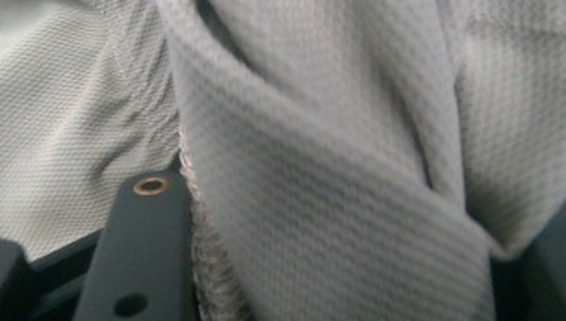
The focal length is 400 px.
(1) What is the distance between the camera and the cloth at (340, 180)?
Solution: 6.0 cm, roughly.
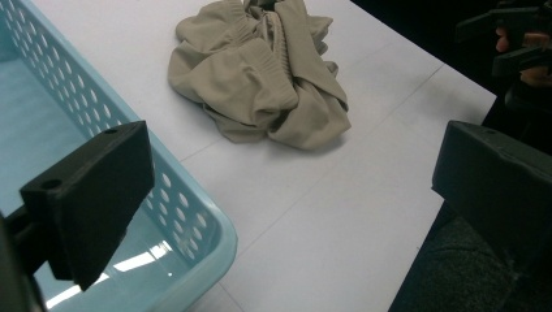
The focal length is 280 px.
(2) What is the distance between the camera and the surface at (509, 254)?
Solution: 6.7 cm, roughly.
